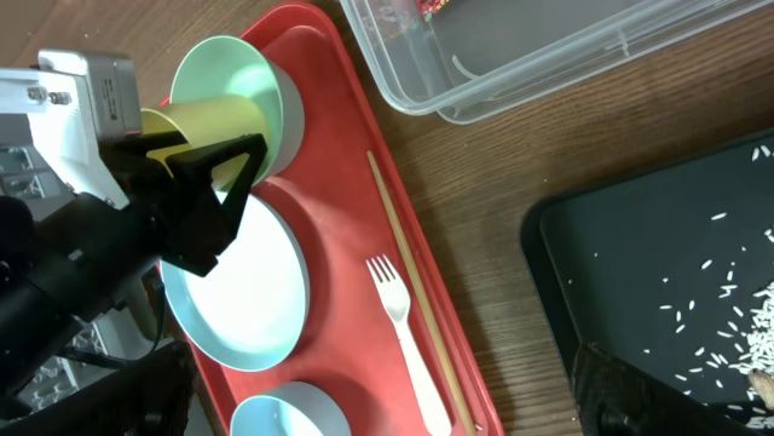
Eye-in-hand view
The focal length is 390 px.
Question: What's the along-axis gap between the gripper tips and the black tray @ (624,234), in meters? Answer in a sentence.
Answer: Counting only the direction the gripper points, the black tray @ (624,234) is ahead of the jaw tips by 0.147 m.

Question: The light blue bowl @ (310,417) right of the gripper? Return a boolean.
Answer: False

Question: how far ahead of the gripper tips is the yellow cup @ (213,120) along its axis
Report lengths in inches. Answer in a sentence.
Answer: Looking down the gripper's axis, the fingertips are behind the yellow cup @ (213,120) by 8.2 in.

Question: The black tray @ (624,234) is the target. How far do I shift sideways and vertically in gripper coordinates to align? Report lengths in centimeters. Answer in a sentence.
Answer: Move the gripper 15.0 cm to the right and 4.0 cm down.

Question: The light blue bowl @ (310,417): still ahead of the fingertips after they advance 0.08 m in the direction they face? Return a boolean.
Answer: True

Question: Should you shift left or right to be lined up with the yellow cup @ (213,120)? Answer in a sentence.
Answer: Horizontally, the yellow cup @ (213,120) is offset from the gripper to the left.

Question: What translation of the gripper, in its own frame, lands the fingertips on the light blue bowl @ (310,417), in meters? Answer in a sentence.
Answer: Move the gripper 0.063 m to the left, 0.220 m down and 0.158 m forward.

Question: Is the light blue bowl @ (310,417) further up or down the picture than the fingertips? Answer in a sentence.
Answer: The light blue bowl @ (310,417) is further down in the picture.

